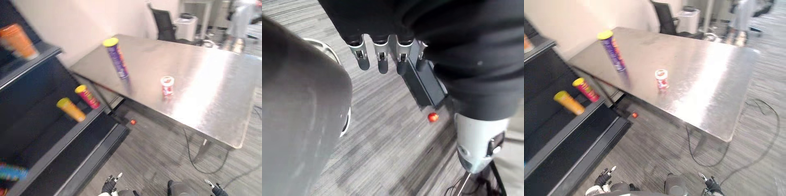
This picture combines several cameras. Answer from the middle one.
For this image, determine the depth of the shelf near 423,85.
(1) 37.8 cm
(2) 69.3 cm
2
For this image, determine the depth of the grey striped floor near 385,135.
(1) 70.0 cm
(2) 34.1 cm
1
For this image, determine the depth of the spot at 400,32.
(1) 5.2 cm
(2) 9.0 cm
2
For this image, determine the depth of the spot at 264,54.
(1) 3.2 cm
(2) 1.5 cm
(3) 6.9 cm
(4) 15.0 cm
3
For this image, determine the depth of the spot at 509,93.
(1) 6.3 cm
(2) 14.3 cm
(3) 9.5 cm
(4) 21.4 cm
1
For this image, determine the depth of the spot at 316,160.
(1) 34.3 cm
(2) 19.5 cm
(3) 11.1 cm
3
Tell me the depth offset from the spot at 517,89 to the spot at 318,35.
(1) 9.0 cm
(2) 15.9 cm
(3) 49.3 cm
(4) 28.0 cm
3
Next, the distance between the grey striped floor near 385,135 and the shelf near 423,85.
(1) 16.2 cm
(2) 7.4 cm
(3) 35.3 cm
3
